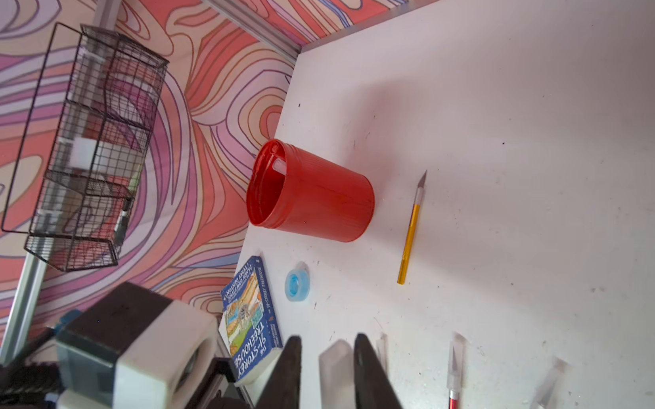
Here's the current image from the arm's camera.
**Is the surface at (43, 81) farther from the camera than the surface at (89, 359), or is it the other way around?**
surface at (43, 81)

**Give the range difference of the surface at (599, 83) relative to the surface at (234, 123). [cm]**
-45.2

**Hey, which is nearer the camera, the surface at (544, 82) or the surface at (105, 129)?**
surface at (544, 82)

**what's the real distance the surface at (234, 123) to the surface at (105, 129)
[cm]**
26.3

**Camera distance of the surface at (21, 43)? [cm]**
44.6

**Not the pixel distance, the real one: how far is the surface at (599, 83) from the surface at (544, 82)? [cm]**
4.1

